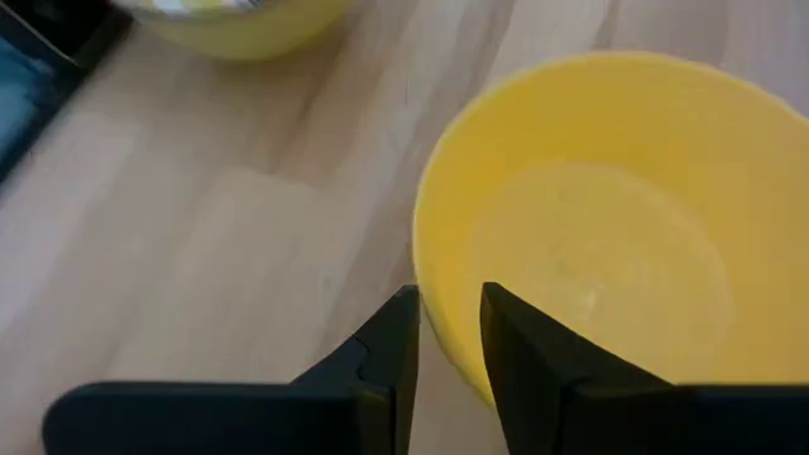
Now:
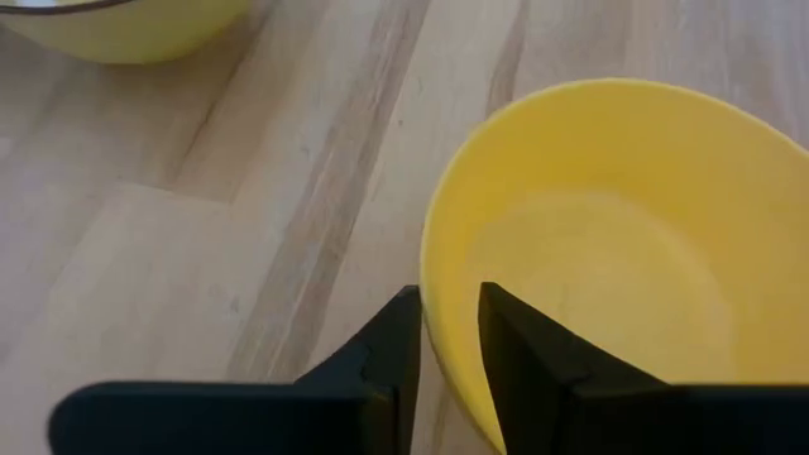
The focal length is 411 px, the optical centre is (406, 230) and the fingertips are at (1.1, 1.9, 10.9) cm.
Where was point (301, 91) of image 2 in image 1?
[391, 85]
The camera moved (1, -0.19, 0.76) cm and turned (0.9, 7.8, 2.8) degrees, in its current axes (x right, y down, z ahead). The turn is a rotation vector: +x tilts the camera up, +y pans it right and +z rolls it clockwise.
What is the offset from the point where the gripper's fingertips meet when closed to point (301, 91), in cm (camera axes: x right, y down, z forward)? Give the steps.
In image 1: (391, 85)
Lens distortion: small
With the camera's turn undone = (391, 85) rotated by (-0.9, -7.8, -2.8) degrees = (328, 92)
Shift in x = 328 - 301 = 27 px
Pixels from centre = 328 - 406 = -78 px
Depth = (focal length * move right - pixels from centre * move ahead) / shift = (411 * 1 - (-78) * 0.76) / 27 = (411 - (-59.28)) / 27 = 470.28 / 27 = 17.4 cm
Right of the camera = (x - centre x) * depth / focal length = (301 - 406) * 17.4 / 411 = -4.4 cm
Down from the camera = (y - centre y) * depth / focal length = (91 - 230) * 17.4 / 411 = -5.9 cm
Offset = (right, down, depth) - fingertips = (-4.4, -5.9, 17.4) - (1.1, 1.9, 10.9) = (-5.5, -7.8, 6.5) cm
Between the fingers? no
